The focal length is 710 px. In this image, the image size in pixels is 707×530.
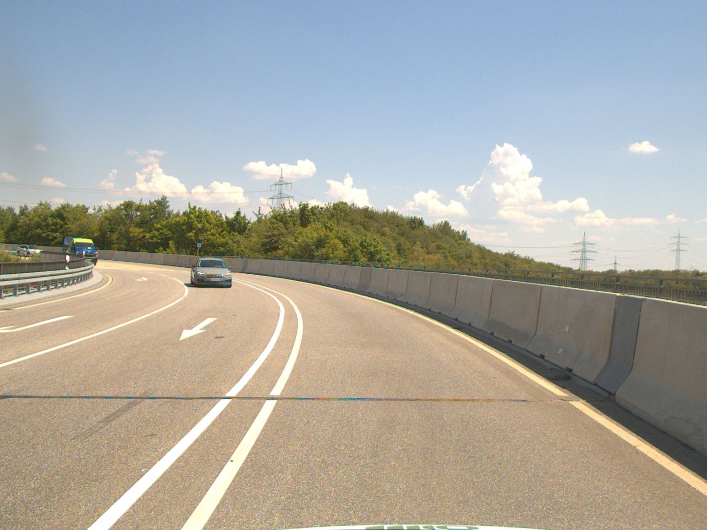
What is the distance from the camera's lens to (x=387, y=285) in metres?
30.2

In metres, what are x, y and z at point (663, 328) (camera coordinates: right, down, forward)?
(3.36, 0.65, 7.59)

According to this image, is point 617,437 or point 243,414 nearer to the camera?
point 617,437

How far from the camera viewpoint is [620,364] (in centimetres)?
867

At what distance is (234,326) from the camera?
55.6 feet

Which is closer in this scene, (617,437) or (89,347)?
(617,437)

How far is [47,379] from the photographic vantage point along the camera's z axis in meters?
9.41

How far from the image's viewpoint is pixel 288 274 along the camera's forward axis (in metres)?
51.8

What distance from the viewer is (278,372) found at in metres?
10.1

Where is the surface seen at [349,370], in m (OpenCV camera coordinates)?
(-0.05, 1.48, 10.54)

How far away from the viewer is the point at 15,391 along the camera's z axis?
862 cm

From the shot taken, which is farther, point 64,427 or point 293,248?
point 293,248

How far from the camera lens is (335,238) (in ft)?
221

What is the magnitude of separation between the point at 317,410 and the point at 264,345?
5.84 meters

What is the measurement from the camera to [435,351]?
12.8 m

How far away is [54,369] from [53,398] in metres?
2.22

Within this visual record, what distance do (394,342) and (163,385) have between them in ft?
19.4

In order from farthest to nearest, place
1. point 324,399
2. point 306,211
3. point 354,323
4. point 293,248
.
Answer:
1. point 306,211
2. point 293,248
3. point 354,323
4. point 324,399

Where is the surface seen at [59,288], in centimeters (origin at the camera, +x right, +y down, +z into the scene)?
(-1163, 87, 2884)

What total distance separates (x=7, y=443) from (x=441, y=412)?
4.09 m

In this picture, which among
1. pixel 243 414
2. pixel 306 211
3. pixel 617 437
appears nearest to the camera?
pixel 617 437

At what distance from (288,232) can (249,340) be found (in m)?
58.8

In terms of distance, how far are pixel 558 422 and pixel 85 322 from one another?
12947 millimetres
